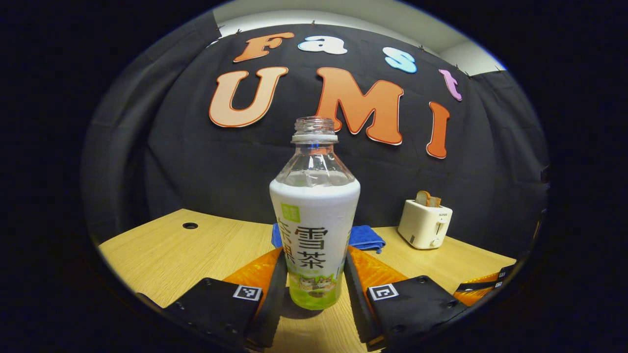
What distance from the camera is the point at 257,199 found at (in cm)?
50.2

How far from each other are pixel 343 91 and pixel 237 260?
0.657 metres

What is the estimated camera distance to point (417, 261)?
31.3 cm

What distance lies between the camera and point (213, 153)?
1.520 ft

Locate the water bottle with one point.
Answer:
(314, 230)

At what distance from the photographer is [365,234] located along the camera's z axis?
46.3 centimetres

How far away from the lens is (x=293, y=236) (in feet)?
0.296

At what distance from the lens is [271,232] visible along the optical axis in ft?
1.533

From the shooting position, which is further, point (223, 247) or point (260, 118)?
point (260, 118)

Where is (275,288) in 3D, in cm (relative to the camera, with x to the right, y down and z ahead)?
(-2.3, 7.7, 7.3)

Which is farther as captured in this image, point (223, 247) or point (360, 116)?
point (360, 116)

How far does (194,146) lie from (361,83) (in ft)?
2.280

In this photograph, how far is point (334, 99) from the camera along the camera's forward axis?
1.541ft

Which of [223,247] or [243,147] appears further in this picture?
[243,147]

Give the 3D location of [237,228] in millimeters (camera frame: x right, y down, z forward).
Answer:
(-248, 183, 447)

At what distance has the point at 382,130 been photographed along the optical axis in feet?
1.613

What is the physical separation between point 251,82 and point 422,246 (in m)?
0.909

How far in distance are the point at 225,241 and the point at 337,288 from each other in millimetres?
365
